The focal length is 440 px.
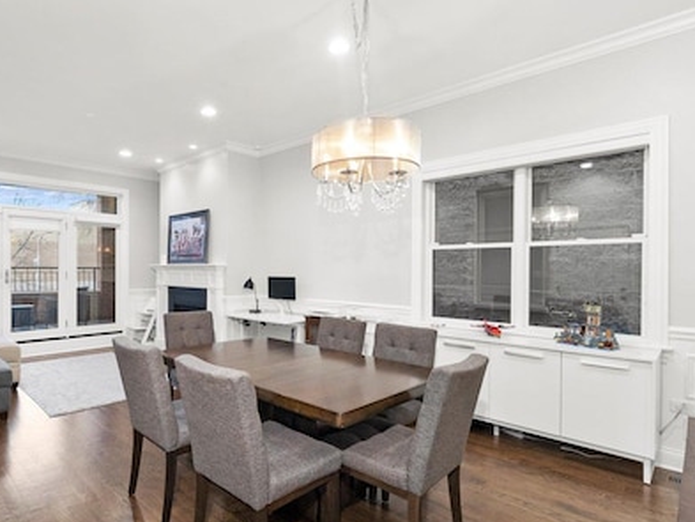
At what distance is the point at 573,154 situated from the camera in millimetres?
3650

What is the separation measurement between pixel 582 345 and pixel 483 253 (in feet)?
3.67

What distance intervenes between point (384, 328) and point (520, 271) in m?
1.43

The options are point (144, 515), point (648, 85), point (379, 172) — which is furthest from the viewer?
point (648, 85)

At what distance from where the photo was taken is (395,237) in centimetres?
458

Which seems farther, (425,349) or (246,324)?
(246,324)

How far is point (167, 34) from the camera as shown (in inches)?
115

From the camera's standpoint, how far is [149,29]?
2835mm

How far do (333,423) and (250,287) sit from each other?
3.98 meters

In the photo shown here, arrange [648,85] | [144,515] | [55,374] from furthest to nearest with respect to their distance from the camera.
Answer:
[55,374] → [648,85] → [144,515]

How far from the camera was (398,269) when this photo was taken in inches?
179

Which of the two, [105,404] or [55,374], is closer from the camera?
[105,404]

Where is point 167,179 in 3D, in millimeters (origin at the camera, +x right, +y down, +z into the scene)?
(-2826, -1259, 6453)

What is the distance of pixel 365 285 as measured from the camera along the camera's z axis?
4.79 metres

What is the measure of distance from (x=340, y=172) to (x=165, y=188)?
4.73 meters

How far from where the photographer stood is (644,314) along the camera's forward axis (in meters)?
3.44

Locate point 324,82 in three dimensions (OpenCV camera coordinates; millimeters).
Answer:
(-241, -1540, 3884)

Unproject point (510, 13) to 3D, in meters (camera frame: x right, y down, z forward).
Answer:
(0.97, -1.54, 3.03)

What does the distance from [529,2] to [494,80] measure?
1026 millimetres

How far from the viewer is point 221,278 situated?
5.51 m

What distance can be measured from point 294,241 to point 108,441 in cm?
315

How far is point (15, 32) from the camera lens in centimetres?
270

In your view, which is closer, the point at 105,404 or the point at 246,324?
the point at 105,404
